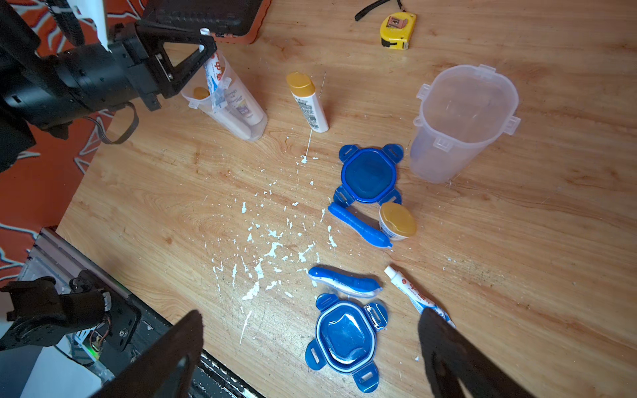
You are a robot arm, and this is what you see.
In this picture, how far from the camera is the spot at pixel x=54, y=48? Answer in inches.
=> 20.0 inches.
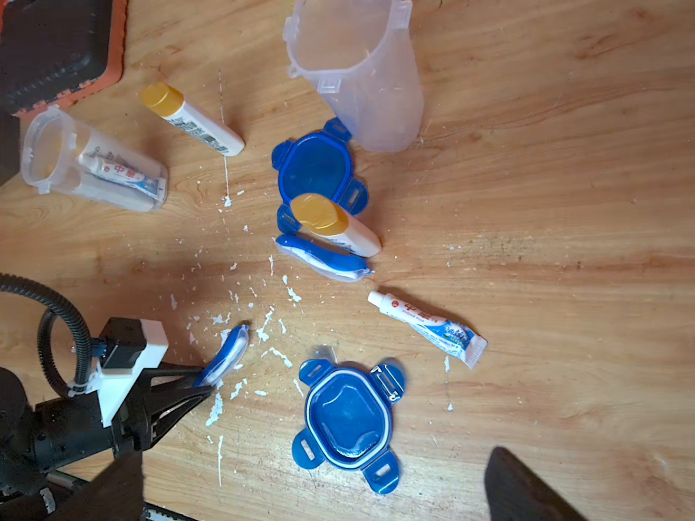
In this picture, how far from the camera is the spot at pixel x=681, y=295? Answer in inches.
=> 10.6 inches.
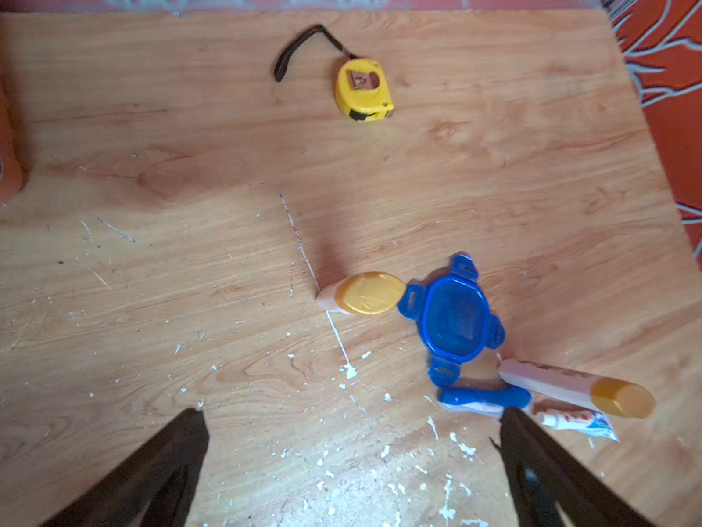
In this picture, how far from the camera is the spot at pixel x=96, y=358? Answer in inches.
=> 9.2 inches.
